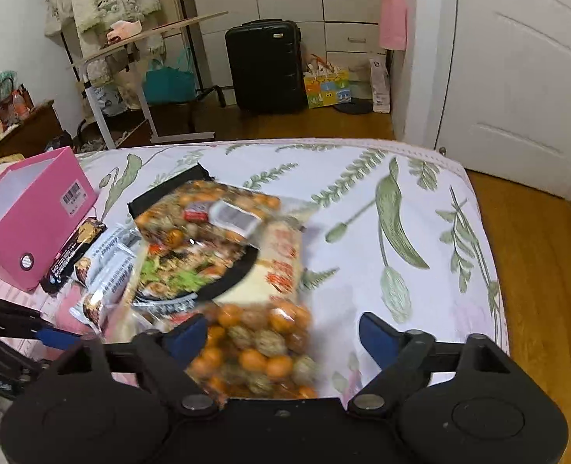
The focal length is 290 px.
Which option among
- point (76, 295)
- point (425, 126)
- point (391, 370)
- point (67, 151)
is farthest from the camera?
point (425, 126)

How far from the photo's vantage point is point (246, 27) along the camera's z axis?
3.864 ft

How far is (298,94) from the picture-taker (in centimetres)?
145.0

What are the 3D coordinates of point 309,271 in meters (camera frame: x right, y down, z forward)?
(0.021, 0.035, 0.258)

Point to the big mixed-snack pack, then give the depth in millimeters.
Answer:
[208, 255], 236 millimeters

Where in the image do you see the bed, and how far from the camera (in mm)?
(403, 216), 291 mm

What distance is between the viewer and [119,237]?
303 millimetres

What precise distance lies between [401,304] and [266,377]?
0.132 metres

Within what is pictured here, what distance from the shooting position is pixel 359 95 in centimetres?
155.1

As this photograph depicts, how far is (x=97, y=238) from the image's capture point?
298mm

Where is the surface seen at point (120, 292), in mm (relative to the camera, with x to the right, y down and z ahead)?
(-172, 60, 264)

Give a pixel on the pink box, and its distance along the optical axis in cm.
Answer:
(33, 216), 28.7 cm

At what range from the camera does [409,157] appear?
0.382m

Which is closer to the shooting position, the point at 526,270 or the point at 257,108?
the point at 526,270

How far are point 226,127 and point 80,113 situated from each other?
1.181 m

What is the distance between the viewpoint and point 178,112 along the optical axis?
1463 millimetres

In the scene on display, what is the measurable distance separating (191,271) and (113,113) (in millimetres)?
1813

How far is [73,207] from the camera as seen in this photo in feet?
1.192

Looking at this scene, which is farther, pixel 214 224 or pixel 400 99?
pixel 400 99

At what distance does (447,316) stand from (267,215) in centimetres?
17.7
